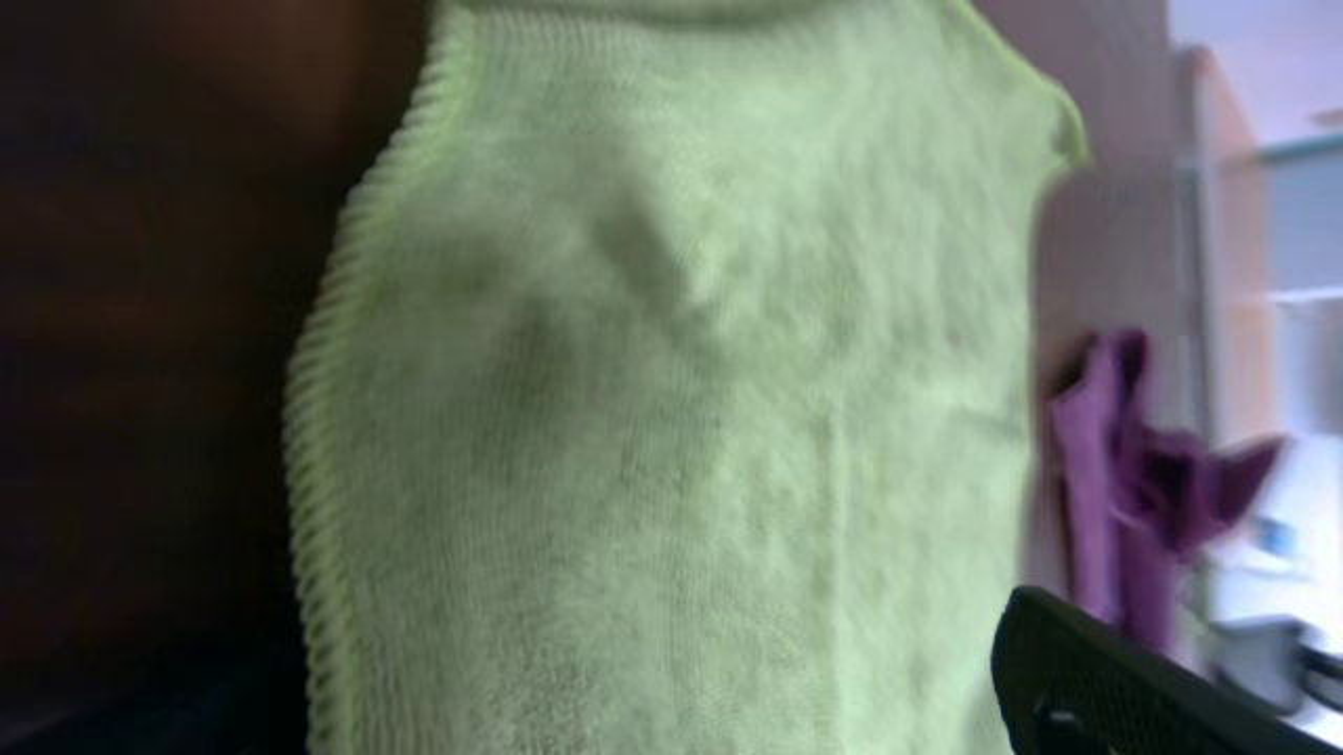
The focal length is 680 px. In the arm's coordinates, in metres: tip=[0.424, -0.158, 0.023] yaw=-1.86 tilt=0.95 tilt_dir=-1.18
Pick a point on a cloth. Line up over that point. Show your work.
Cloth: at (659, 389)
Going straight down, the gripper lands at: (532, 585)
Gap right in the picture ~ 0.030 m
Gap up in the picture ~ 0.035 m
Picture right, in the arm's axes = (cos(yaw), sin(yaw)) = (cos(-1.86), sin(-1.86)) = (-0.285, -0.958)
Picture up, in the arm's axes = (-sin(yaw), cos(yaw)) = (0.958, -0.285)
Move = gap right * picture right + gap up * picture up = 0.030 * (-0.285, -0.958) + 0.035 * (0.958, -0.285) = (0.025, -0.039) m
Goal = tip + move = (0.424, -0.158) + (0.025, -0.039) = (0.449, -0.197) m
Distance to move = sqrt(0.025**2 + (-0.039)**2) = 0.046 m
Already lined up (within 0.02 m)? 0.046 >= 0.02, so no
